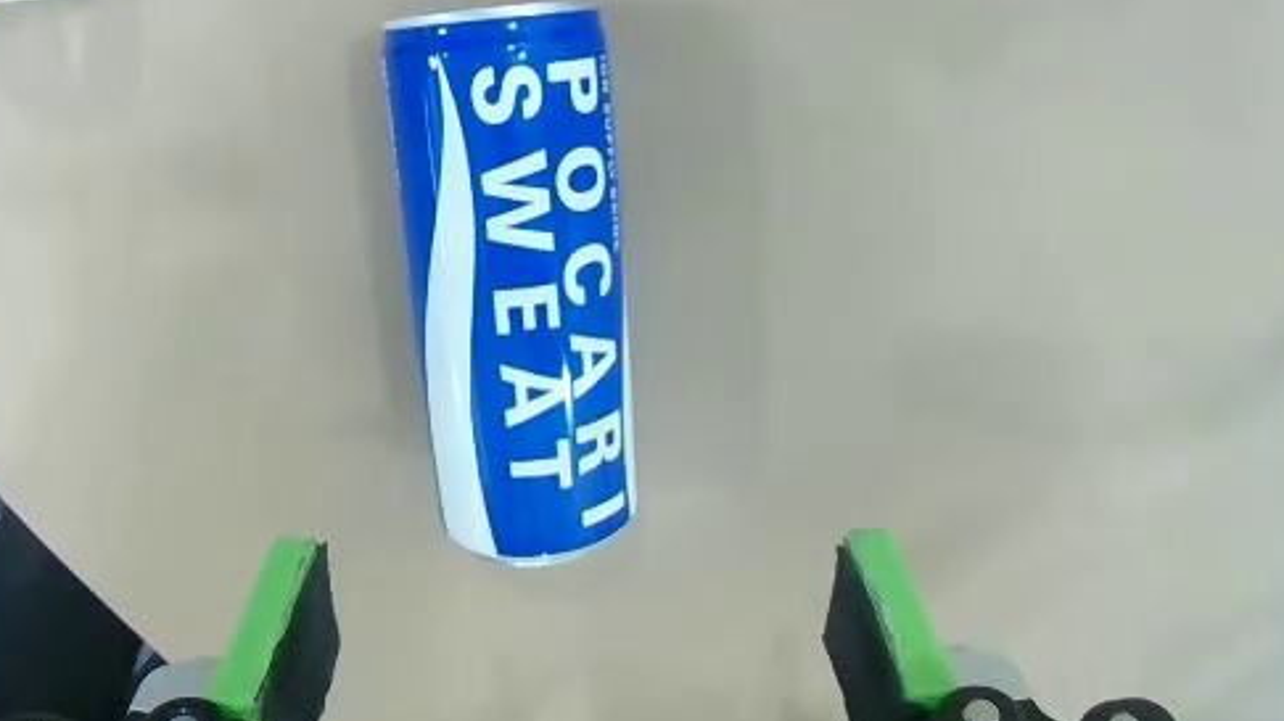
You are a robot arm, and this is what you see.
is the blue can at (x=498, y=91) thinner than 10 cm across yes
